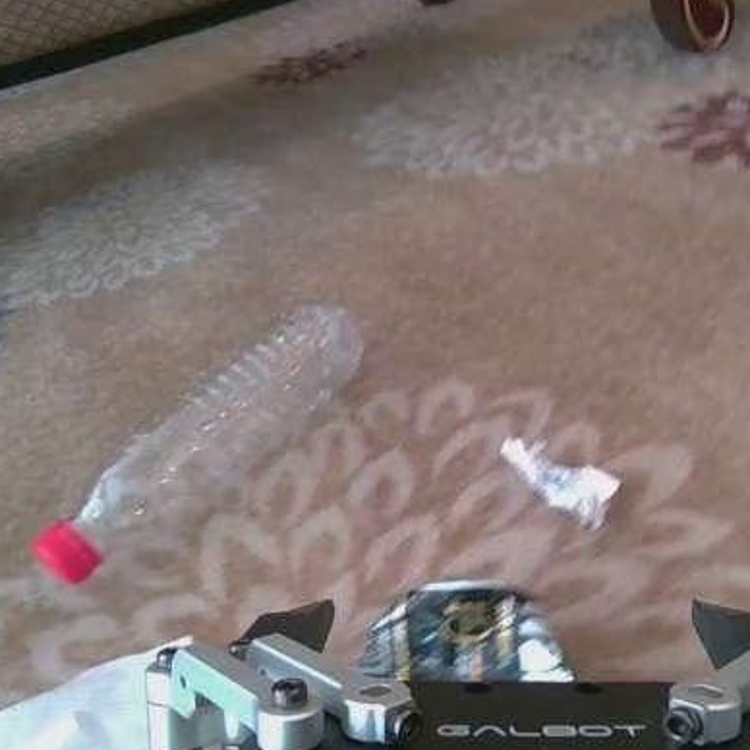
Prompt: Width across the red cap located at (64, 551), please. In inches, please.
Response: Best guess: 1.2 in.

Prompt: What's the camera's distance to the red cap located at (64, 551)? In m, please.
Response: It's about 0.381 m away.

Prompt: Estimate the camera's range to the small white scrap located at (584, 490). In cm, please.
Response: Roughly 39.4 cm.

